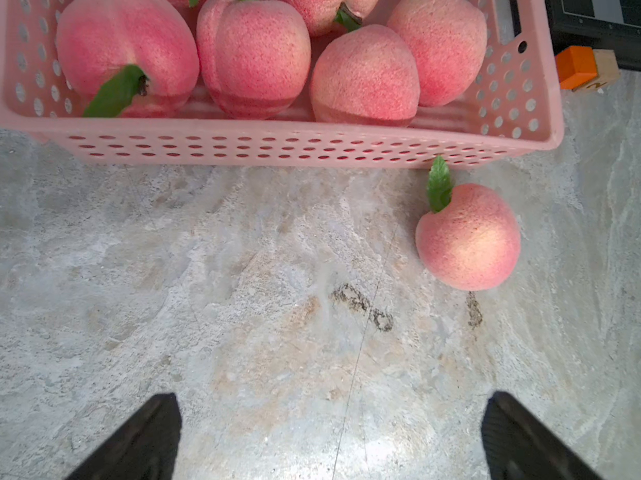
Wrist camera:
Prompt: If the peach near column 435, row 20 were moved halfway toward the orange cube near column 576, row 61, would it then be left of the orange cube near column 576, row 61 in the camera's view?
Response: yes

Prompt: If the gripper must move away from the peach, should it shift left or right in this view?
Response: left

Prompt: Suppose the image is mirrored across its vertical midline. Is the pink basket near column 504, row 119 then right or left of centre?
Response: left

Prompt: Which side edge, right or left, could the pink basket near column 504, row 119 reach only after the longer sideways trip?
Response: left

